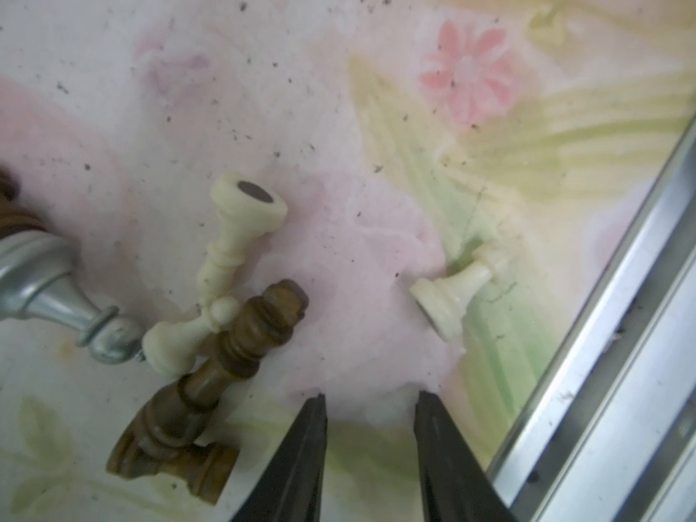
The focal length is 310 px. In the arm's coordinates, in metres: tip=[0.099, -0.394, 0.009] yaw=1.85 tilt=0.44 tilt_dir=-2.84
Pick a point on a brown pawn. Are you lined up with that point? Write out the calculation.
Brown pawn: at (156, 446)
Where the gripper would land: (372, 412)
Error right in the picture ~ -0.057 m
Error up in the picture ~ 0.001 m
Picture right, in the arm's axes = (cos(yaw), sin(yaw)) = (cos(1.85), sin(1.85)) = (-0.276, 0.961)
Picture up, in the arm's axes = (-sin(yaw), cos(yaw)) = (-0.961, -0.276)
Move = error right * picture right + error up * picture up = -0.057 * (-0.276, 0.961) + 0.001 * (-0.961, -0.276) = (0.015, -0.055) m
Goal = tip + move = (0.099, -0.394) + (0.015, -0.055) = (0.114, -0.449) m
Length of the move = sqrt(0.015**2 + (-0.055)**2) = 0.057 m
Lined up (within 0.02 m)? 0.057 >= 0.02, so no
